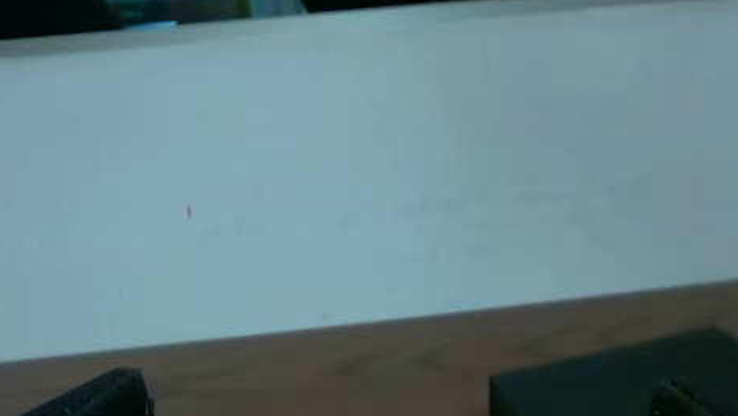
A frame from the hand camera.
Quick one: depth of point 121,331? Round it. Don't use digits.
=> sixty-six centimetres
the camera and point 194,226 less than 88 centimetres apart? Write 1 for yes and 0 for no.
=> 1
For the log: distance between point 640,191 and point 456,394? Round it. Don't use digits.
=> thirty-five centimetres
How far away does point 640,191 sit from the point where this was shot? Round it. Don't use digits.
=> sixty-two centimetres
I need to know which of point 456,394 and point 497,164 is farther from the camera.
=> point 497,164
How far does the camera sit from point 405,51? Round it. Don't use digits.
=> fifty-eight centimetres
